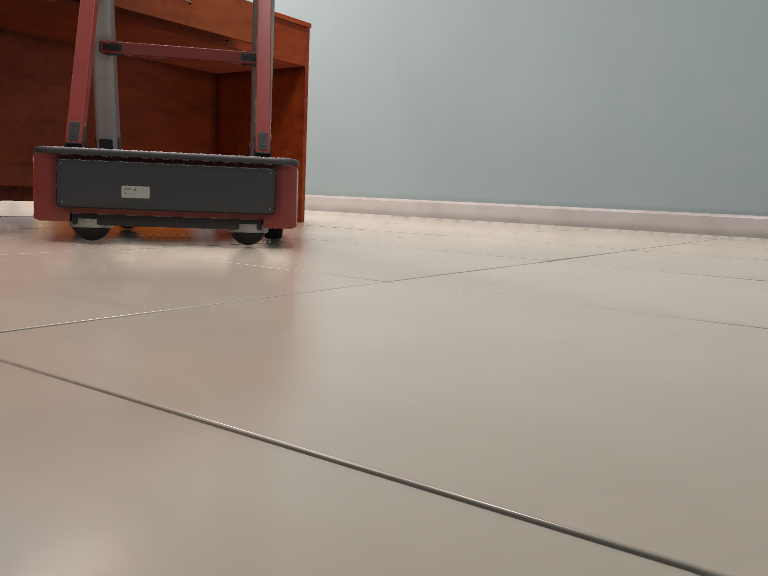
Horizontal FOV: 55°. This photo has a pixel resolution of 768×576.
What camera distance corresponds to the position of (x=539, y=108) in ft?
12.71

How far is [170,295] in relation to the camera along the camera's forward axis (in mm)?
829

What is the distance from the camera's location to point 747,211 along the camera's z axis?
335.3 cm

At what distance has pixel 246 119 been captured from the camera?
3.00 m

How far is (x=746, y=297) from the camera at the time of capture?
3.443ft

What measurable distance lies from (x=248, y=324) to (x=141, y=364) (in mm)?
173

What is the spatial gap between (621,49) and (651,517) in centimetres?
370.6

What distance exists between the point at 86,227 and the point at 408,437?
51.39 inches

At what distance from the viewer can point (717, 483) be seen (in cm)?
33.2

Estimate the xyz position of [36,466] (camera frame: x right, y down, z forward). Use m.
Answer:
(-0.151, 0.077, 0.319)

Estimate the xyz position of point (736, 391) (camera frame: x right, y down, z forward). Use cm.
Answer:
(24.1, 7.1, 50.2)

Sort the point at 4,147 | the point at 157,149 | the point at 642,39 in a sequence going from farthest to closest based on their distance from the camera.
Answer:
the point at 642,39 → the point at 157,149 → the point at 4,147

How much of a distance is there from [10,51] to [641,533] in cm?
260.4

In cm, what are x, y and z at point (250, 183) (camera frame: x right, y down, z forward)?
(-27.9, -21.9, 154.0)

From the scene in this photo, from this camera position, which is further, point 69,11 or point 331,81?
point 331,81

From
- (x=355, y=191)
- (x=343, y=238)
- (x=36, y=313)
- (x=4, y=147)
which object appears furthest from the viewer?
(x=355, y=191)

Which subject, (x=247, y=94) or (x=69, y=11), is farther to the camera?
(x=247, y=94)

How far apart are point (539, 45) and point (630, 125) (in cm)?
65.7

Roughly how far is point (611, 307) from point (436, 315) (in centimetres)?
24.7

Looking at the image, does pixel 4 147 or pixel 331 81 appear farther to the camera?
pixel 331 81

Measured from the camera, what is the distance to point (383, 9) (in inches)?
172.15

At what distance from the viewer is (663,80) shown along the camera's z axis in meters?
3.51

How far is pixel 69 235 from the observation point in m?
1.68
